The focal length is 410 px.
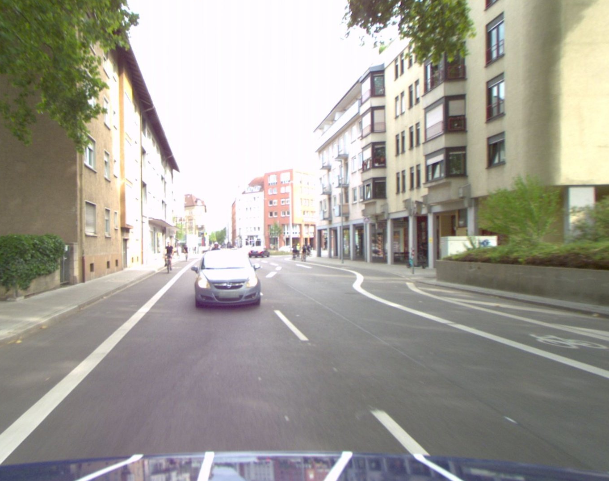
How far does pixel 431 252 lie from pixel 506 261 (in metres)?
12.1

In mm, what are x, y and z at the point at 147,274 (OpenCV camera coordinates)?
(-8666, 1872, 20709)

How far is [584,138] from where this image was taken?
19.0 metres

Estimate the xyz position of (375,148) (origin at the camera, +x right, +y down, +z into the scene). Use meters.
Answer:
(4.60, -6.77, 32.31)

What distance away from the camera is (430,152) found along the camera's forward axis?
80.7 ft

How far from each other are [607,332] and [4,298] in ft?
44.3

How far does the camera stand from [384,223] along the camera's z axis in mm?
35155

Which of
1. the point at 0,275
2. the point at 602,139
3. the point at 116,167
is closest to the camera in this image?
the point at 0,275

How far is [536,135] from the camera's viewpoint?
19153 mm

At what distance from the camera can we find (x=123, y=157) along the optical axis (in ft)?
73.0

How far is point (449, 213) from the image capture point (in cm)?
2950

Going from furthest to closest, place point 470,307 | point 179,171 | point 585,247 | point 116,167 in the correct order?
point 179,171
point 116,167
point 585,247
point 470,307

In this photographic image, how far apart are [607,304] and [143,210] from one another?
26871 millimetres

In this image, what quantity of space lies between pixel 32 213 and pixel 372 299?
42.4ft

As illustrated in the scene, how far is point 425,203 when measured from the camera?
22.5 m

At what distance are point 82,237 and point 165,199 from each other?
31085 millimetres

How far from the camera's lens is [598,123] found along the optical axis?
754 inches

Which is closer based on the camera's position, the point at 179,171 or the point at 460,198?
the point at 460,198

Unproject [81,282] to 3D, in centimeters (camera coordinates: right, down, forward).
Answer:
(-909, 169, 1486)

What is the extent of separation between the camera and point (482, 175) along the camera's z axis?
22089 millimetres

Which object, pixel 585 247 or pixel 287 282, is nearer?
pixel 585 247

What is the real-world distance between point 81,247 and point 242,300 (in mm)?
8568

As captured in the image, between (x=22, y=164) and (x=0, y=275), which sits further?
(x=22, y=164)
